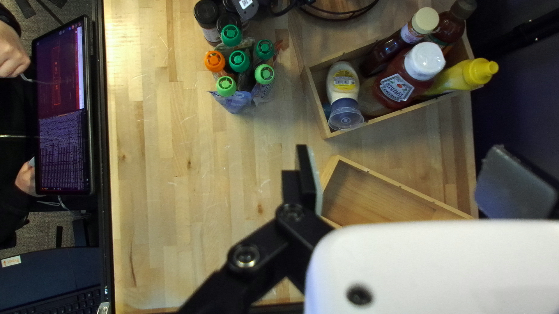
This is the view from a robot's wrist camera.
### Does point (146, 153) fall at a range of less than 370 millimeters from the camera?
No.

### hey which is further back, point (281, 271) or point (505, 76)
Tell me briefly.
Point (505, 76) is the farther one.

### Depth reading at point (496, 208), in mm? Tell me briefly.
About 137 millimeters.

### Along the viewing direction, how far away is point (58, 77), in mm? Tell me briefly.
Its depth is about 655 millimeters.

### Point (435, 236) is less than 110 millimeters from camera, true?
Yes.

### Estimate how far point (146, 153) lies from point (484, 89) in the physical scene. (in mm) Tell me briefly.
The distance is about 868 millimeters.

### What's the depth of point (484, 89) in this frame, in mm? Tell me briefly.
827 millimeters, roughly.

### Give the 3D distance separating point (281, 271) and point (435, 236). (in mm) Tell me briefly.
My estimate is 50 millimeters.

